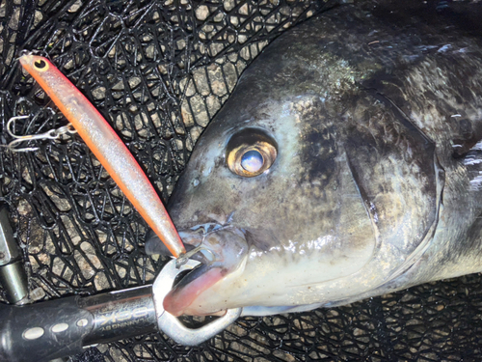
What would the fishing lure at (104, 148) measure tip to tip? I make the fishing lure at (104, 148) about 11.1 cm.
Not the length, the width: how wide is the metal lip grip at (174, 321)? Close to 4.0 cm.
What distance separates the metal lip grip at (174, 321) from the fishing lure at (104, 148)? My estimate is 9.3 cm.
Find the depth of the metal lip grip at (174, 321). That's 26.7 cm.
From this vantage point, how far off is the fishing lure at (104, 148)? Approximately 24.0 cm.
